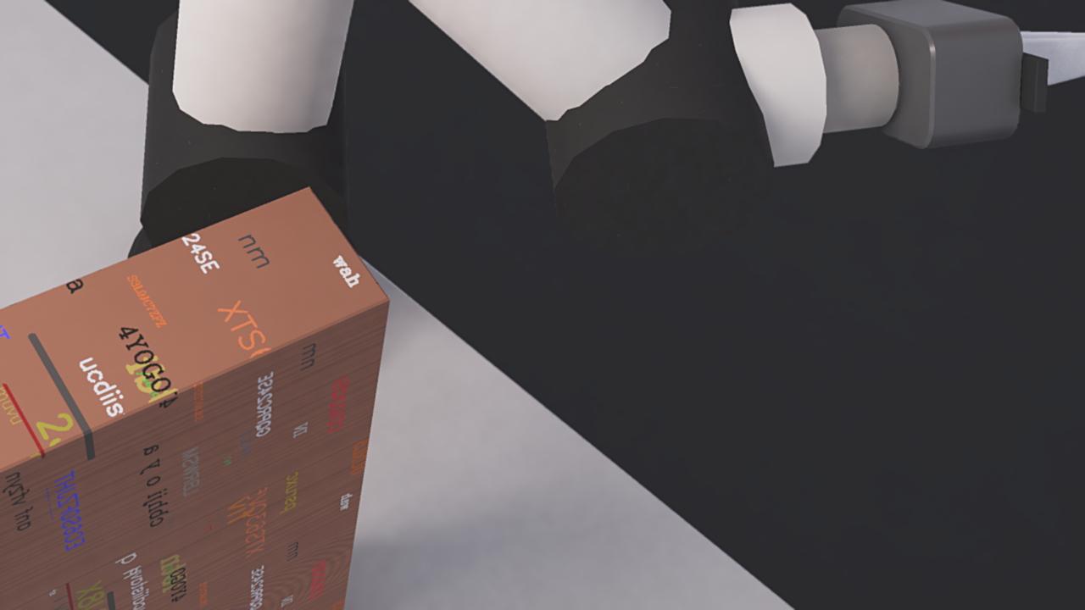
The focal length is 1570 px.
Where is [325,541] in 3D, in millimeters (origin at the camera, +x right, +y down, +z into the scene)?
(-92, 100, 661)

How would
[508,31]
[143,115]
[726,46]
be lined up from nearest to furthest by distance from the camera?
[508,31] → [726,46] → [143,115]

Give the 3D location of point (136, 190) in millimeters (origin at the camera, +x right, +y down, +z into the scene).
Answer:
(-237, -67, 911)

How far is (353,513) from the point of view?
25.80 inches

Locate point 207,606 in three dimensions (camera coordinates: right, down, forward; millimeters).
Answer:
(-137, 123, 640)

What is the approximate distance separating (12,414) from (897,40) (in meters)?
0.427

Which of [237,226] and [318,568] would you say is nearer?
[237,226]

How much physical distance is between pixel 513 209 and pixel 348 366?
1582mm

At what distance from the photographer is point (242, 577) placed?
2.096 feet

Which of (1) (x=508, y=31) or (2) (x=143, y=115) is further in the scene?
(2) (x=143, y=115)

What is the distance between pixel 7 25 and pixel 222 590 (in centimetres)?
48.2

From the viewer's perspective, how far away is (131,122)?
940mm

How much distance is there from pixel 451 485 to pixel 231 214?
199mm

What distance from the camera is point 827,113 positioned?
0.708 metres

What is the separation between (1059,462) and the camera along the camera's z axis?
2.035 m

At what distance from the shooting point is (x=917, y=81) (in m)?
0.700

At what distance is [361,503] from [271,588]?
6.14 inches

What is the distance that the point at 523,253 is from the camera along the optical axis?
2.086 meters

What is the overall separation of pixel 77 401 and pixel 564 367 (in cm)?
151.3

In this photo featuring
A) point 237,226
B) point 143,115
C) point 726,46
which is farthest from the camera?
point 143,115

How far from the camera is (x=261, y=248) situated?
53.4 centimetres

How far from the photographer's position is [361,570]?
0.798 metres

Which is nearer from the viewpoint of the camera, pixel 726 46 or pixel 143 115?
pixel 726 46
